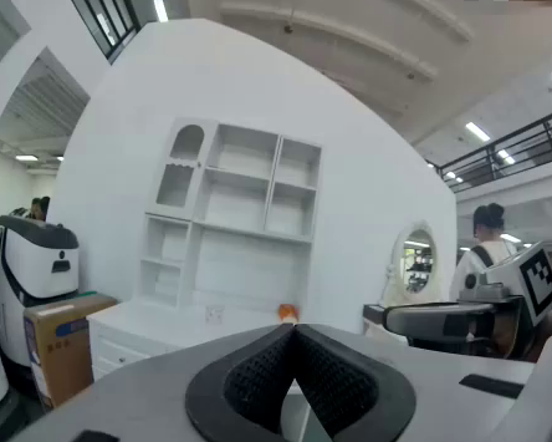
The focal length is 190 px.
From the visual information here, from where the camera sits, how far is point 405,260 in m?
1.353

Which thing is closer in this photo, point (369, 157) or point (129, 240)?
point (129, 240)

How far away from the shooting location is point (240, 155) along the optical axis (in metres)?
1.343

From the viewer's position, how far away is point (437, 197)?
156.7cm

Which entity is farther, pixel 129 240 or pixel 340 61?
pixel 340 61

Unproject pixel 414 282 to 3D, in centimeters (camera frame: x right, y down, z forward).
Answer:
(120.0, 52.0, 133.8)

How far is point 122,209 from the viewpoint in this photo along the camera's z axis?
1170 millimetres

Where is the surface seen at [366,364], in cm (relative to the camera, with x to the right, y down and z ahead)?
(3.4, 5.5, 5.6)

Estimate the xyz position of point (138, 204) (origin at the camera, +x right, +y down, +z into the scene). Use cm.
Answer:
(-97.4, -12.5, 119.0)

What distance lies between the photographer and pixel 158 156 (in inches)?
49.58

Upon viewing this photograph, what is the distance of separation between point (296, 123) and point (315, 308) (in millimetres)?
1436

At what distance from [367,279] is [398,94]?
4.949m

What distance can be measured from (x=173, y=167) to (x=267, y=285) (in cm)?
95.3

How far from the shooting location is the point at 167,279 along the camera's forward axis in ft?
3.759

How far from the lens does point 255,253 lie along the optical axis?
1.256m

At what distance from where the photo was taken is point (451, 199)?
160.3 centimetres

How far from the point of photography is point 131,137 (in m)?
1.258

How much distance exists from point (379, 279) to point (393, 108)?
16.292ft

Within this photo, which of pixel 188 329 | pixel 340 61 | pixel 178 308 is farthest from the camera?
pixel 340 61

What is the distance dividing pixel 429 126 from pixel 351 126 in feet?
12.784

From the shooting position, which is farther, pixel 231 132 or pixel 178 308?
pixel 231 132

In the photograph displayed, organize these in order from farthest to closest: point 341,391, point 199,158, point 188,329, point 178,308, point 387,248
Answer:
point 387,248
point 199,158
point 178,308
point 188,329
point 341,391

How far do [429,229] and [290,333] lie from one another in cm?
189.9
